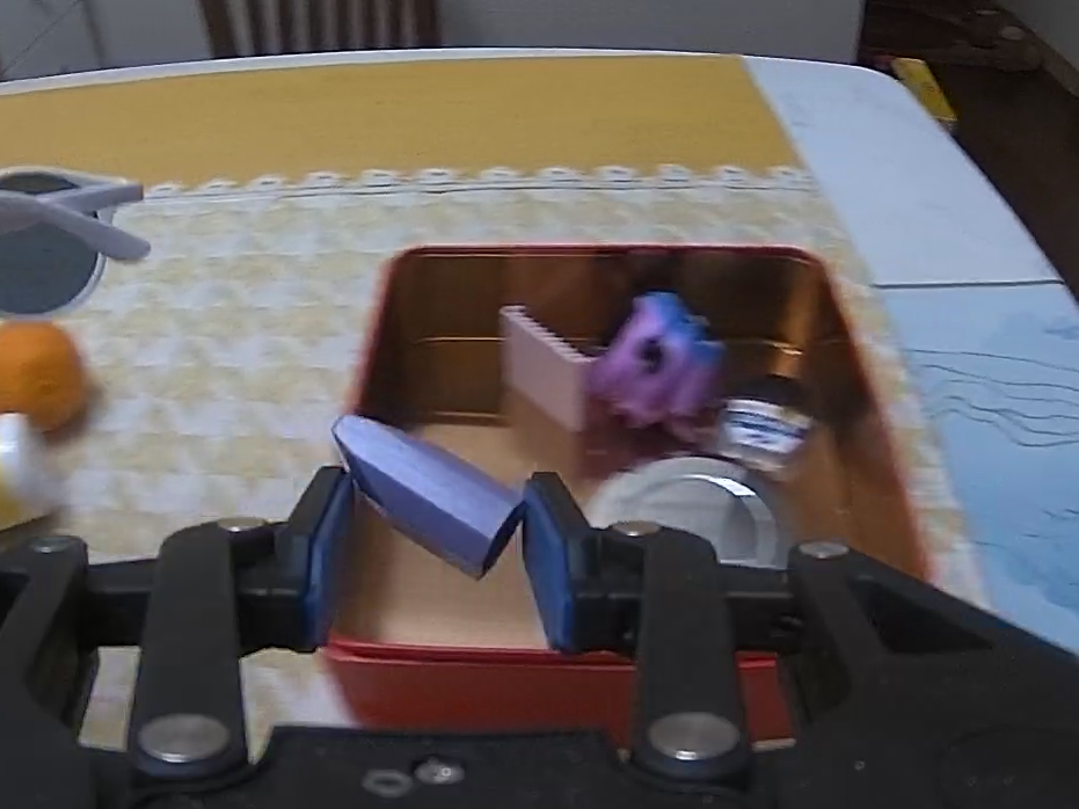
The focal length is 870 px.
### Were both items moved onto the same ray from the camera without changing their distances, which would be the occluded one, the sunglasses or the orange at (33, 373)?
The orange.

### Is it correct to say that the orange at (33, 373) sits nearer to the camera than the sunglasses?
No.

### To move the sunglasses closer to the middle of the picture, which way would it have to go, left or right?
Right.

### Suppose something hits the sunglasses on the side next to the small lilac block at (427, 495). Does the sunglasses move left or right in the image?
Left.

